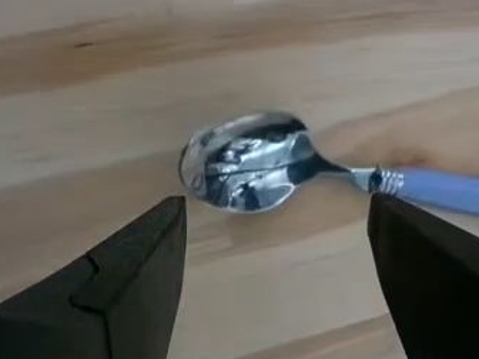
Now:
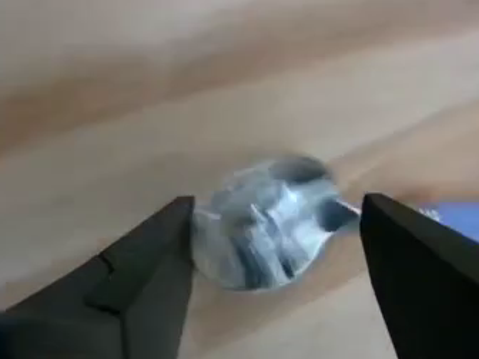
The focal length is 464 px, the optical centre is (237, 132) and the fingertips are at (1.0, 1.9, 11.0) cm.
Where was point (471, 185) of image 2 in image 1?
[468, 163]
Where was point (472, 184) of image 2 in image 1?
[469, 162]
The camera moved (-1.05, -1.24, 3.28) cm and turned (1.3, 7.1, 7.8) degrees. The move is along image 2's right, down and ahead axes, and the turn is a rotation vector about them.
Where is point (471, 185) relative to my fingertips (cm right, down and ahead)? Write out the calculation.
In image 1: (468, 163)
Lens distortion: small
With the camera's turn undone = (468, 163) rotated by (-1.3, -7.1, -7.8) degrees = (403, 145)
Parallax in x = 403 - 471 = -68 px
Pixels from centre = 403 - 237 = 166 px
Depth = (focal length * move right - pixels from centre * move ahead) / parallax = (464 * (-1.05) - 166 * 3.28) / (-68) = (-487.2 - 544.48) / (-68) = -1031.68 / (-68) = 15.2 cm
Right of the camera = (x - centre x) * depth / focal length = (471 - 237) * 15.2 / 464 = 7.7 cm
Down from the camera = (y - centre y) * depth / focal length = (185 - 132) * 15.2 / 464 = 1.7 cm
From the fingertips = (right, down, depth) - fingertips = (7.7, 1.7, 15.2) - (1.0, 1.9, 11.0) = (6.7, -0.2, 4.2) cm
If I closed now, would that point be between the fingertips? no
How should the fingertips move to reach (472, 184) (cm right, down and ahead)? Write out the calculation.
In image 1: (469, 162)
Lens distortion: small
With the camera's turn undone = (469, 162) rotated by (-1.3, -7.1, -7.8) degrees = (404, 144)
Parallax in x = 404 - 472 = -68 px
Pixels from centre = 404 - 237 = 167 px
Depth = (focal length * move right - pixels from centre * move ahead) / parallax = (464 * (-1.05) - 167 * 3.28) / (-68) = (-487.2 - 547.76) / (-68) = -1034.96 / (-68) = 15.2 cm
Right of the camera = (x - centre x) * depth / focal length = (472 - 237) * 15.2 / 464 = 7.7 cm
Down from the camera = (y - centre y) * depth / focal length = (184 - 132) * 15.2 / 464 = 1.7 cm
From the fingertips = (right, down, depth) - fingertips = (7.7, 1.7, 15.2) - (1.0, 1.9, 11.0) = (6.7, -0.2, 4.2) cm
If I closed now, would that point be between the fingertips? no
